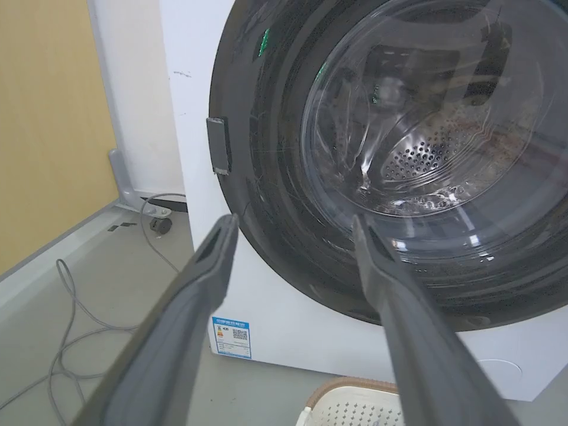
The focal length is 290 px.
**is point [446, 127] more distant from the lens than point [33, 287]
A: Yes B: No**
B: No

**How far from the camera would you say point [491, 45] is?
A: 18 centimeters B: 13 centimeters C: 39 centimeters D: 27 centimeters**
D: 27 centimeters

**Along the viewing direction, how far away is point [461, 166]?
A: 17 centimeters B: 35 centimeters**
B: 35 centimeters

